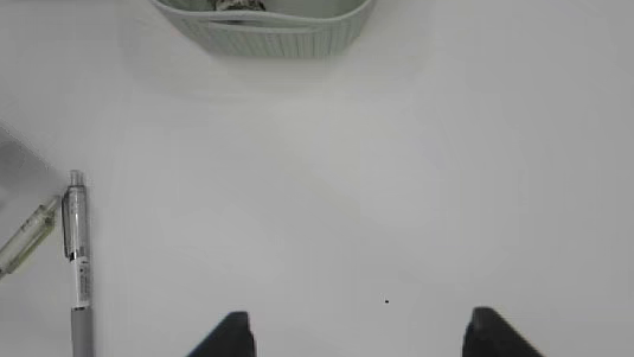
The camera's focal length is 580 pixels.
To grasp the pen at pixel (74, 199), the jaws have to slide left.
The approach-axis offset between the TCP and the pen at pixel (74, 199) is 275 mm.
